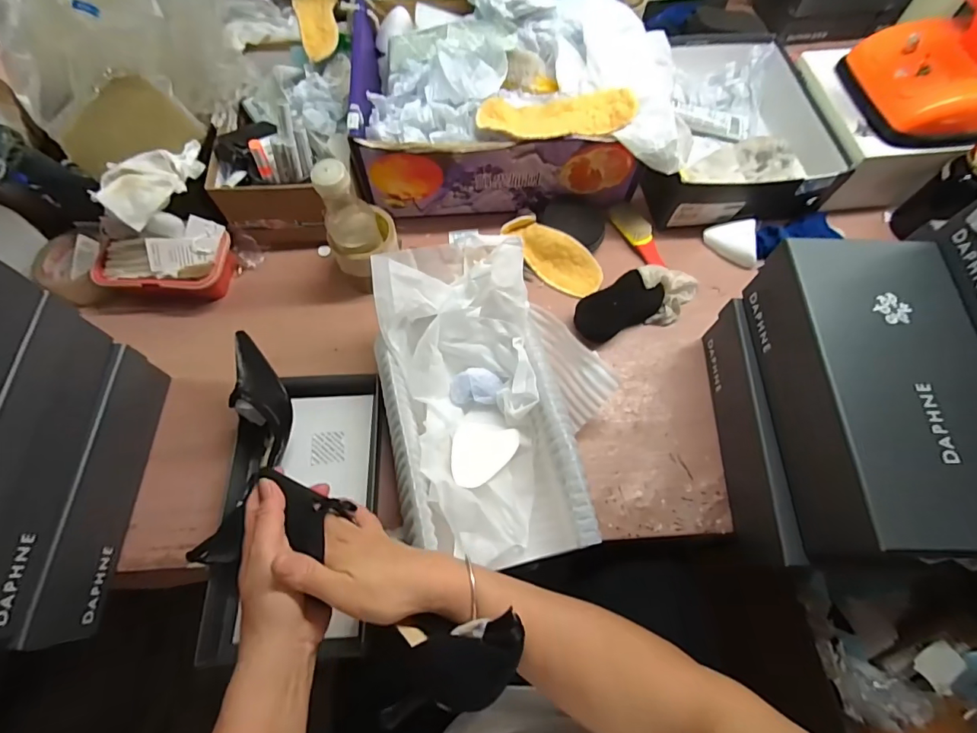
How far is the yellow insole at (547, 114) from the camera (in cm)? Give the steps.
Endpoints: (475, 123), (637, 109)
Actual size ≈ 21.1 cm
Size in the image = √((637 - 475)² + (123 - 109)²) = 163 px
Focal length ≈ 470 px
Depth = focal length × actual size / size in the image = 470 × 21.1 / 163 = 60.8 cm
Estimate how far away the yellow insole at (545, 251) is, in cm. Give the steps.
Endpoints: (510, 220), (596, 290)
Actual size ≈ 16.4 cm
Size in the image = √((596 - 510)² + (290 - 220)²) = 111 px
Depth = focal length × actual size / size in the image = 470 × 16.4 / 111 = 69.4 cm
